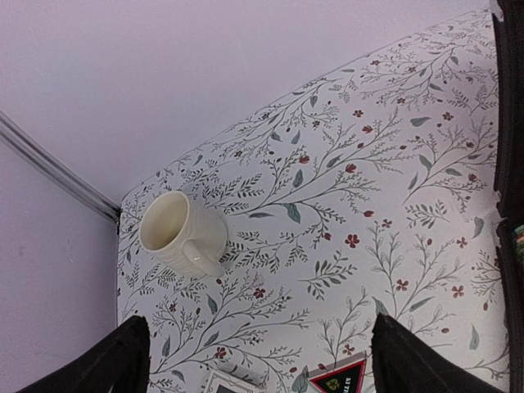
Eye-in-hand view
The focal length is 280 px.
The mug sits 32.8 centimetres from the gripper's fingertips.
